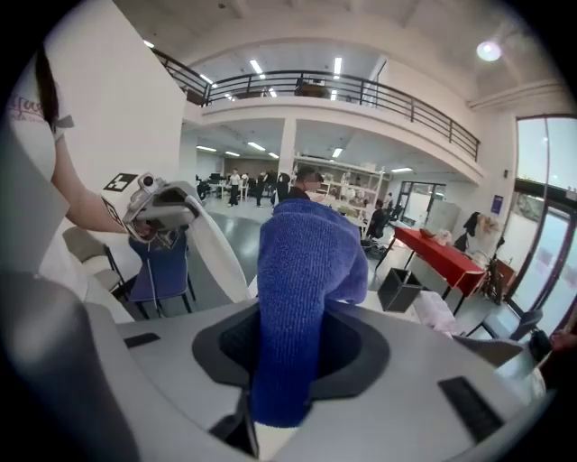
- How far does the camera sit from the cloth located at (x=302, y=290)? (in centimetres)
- 7.8 centimetres
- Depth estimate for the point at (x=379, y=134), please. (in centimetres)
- 222.2 centimetres
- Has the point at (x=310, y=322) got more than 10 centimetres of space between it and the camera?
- No
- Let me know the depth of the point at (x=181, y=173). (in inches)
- 146.4 inches
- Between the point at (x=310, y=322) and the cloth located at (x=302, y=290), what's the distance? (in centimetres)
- 2.3 centimetres
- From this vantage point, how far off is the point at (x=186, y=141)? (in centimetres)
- 347.8 centimetres
